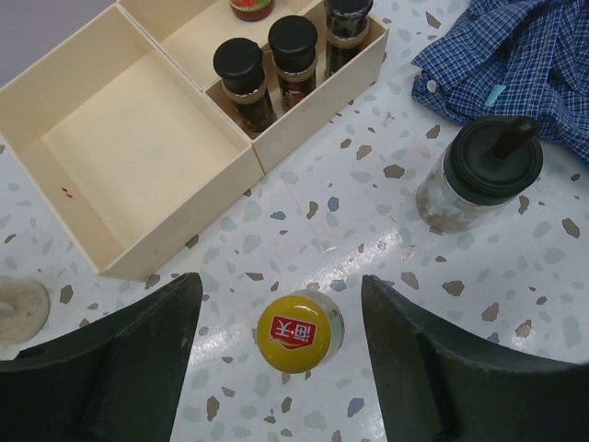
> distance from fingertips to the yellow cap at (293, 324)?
Roughly 0.020 m.
